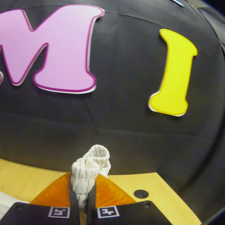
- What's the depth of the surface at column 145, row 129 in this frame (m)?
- 0.435 m
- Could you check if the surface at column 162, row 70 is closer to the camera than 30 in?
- Yes
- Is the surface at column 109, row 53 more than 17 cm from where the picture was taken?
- Yes
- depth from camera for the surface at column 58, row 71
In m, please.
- 0.295 m
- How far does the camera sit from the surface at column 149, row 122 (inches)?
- 16.9 in
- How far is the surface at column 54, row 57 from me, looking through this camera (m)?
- 0.280 m
